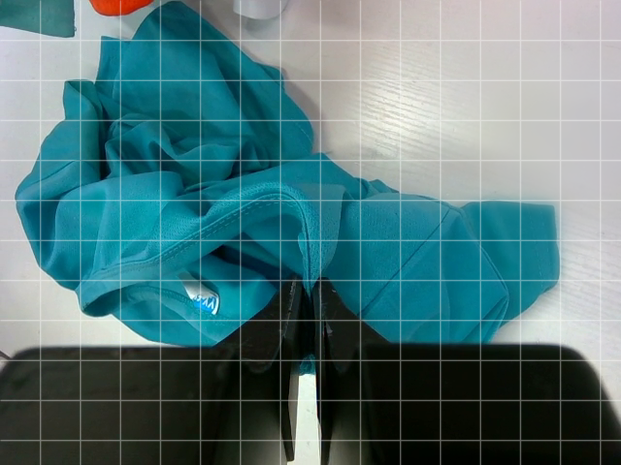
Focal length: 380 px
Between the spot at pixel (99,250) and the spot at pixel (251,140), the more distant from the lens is the spot at pixel (251,140).
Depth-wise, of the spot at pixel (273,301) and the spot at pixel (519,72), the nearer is the spot at pixel (273,301).
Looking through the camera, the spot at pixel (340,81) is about 0.273 metres away.
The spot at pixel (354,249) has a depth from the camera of 0.162 metres.
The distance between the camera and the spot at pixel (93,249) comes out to 0.244 metres.
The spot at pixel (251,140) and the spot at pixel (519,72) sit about 0.177 metres from each other.
